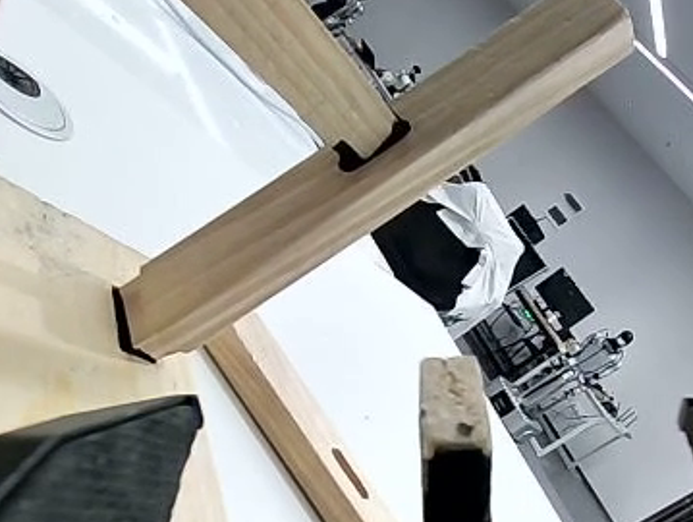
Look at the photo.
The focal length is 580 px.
Give me the depth of the spot at pixel (128, 107). Measure in millimetres. Leave out the unit.
457

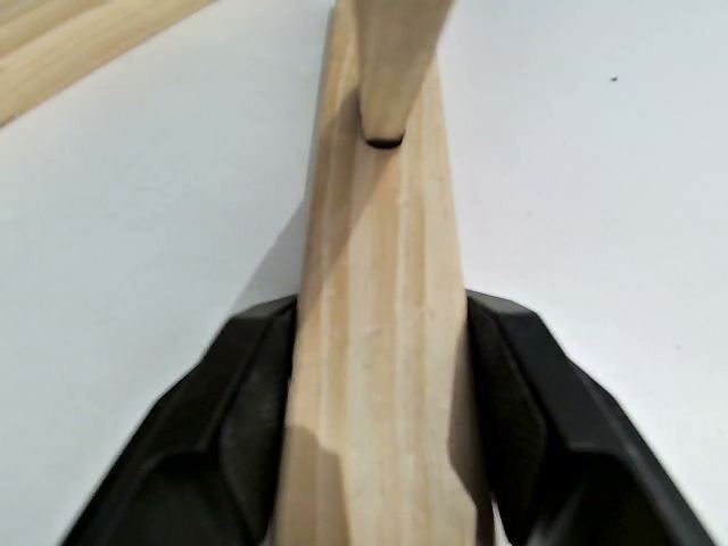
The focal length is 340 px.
Give me the depth of the spot at pixel (702, 374). Measure in millimetres. Leave out the unit.
87

